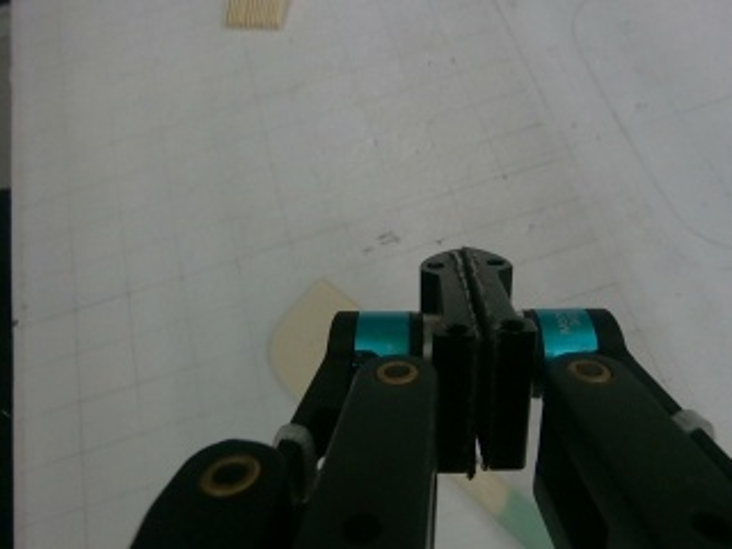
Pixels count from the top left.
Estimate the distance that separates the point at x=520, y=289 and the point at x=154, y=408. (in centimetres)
14.9 cm.
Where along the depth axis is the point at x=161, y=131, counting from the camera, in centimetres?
24.6 cm.
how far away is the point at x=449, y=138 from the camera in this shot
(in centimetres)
21.8 cm.
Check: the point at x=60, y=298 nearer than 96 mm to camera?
No.
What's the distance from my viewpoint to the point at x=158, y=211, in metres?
0.230 m.
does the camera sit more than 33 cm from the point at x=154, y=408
No.
